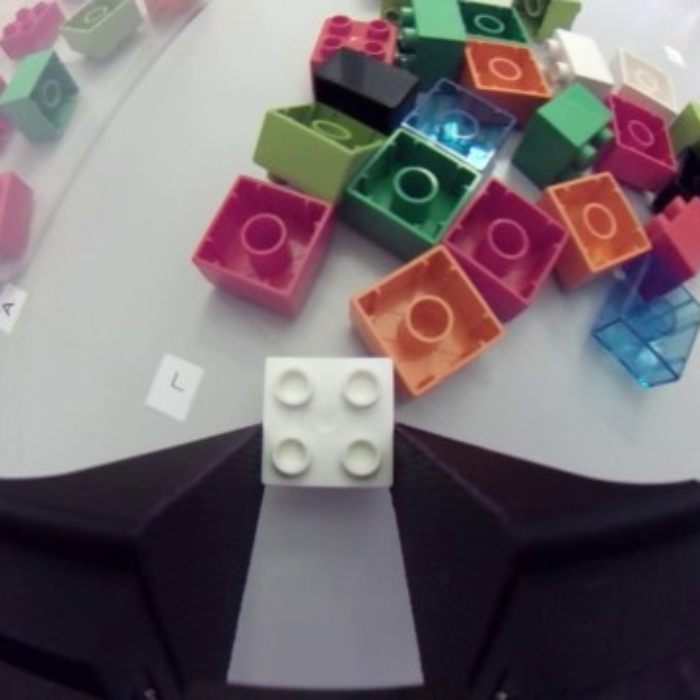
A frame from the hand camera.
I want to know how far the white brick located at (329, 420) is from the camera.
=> approx. 10.3 centimetres
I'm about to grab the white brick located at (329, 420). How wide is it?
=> approx. 3.1 centimetres
